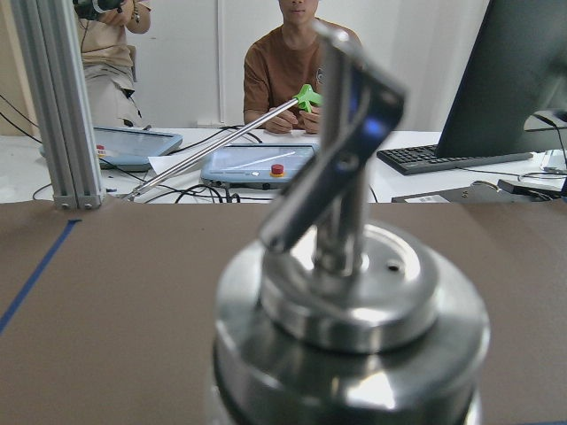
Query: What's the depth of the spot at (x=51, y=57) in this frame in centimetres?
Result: 50.3
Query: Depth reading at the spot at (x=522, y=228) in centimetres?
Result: 62.9
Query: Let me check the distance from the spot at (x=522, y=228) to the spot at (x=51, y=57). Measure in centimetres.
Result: 69.8
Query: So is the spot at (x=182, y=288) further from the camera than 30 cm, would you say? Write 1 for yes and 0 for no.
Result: 1
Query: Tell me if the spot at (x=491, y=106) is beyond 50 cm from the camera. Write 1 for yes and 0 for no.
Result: 1
